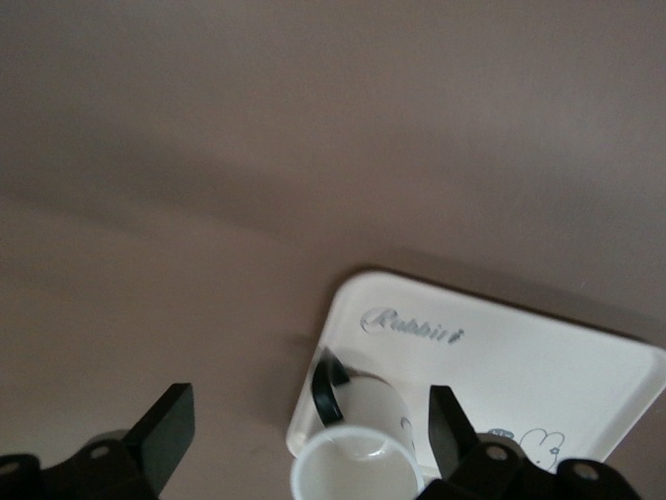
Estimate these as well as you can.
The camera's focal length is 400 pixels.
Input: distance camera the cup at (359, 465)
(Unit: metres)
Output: 0.325 m
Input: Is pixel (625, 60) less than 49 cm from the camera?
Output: yes
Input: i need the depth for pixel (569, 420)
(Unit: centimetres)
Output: 37.8 cm
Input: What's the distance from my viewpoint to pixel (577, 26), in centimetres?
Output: 24.9 cm
